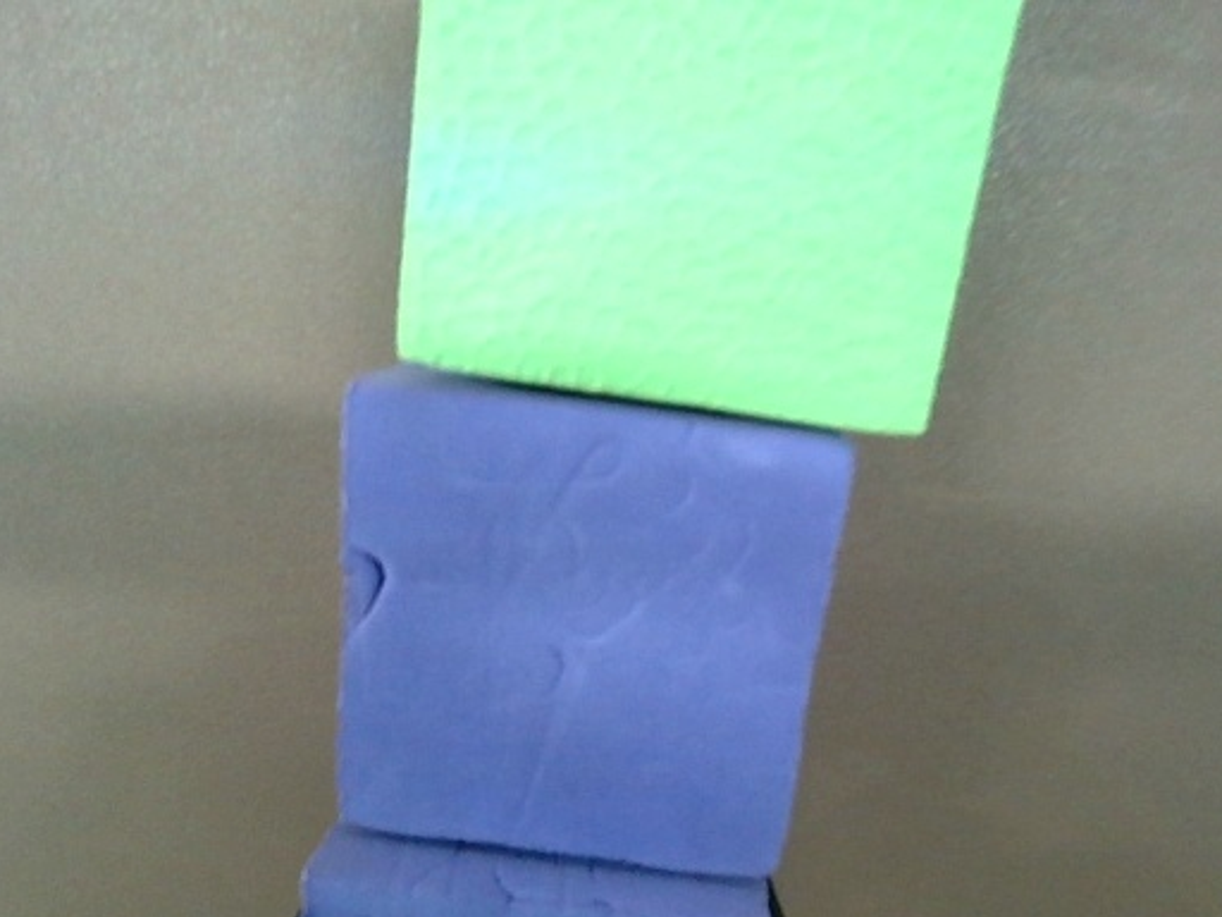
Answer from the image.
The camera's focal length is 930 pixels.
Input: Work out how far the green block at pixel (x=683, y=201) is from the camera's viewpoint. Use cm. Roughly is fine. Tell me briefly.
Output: Approximately 10 centimetres.
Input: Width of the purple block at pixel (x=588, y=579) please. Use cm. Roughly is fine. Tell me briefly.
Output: About 5 centimetres.
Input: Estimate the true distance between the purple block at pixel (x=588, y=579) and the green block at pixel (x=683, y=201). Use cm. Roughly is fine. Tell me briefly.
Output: It's about 4 centimetres.
